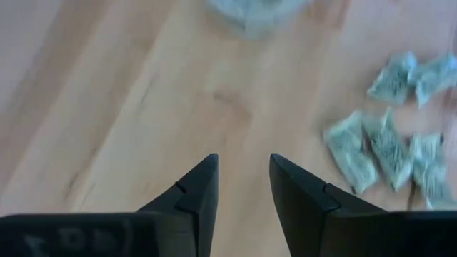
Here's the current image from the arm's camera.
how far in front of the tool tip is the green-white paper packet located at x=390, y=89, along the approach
About 8.3 centimetres
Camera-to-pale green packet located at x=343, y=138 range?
About 17.0 centimetres
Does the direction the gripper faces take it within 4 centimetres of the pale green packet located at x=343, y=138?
No
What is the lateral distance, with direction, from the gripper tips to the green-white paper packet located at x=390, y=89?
11.7 centimetres to the right
